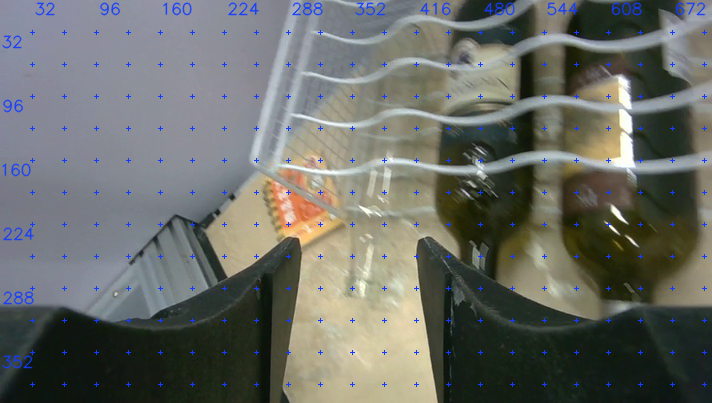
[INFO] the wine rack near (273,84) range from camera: 27 centimeters
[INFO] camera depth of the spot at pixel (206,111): 42 centimeters
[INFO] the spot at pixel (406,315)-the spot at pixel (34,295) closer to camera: The spot at pixel (406,315)
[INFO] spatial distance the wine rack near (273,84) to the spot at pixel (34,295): 44 centimeters
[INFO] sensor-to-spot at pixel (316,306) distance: 36 centimeters
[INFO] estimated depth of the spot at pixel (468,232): 26 centimeters
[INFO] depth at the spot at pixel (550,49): 32 centimeters
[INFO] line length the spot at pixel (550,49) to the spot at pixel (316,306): 32 centimeters
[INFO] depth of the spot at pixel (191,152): 45 centimeters
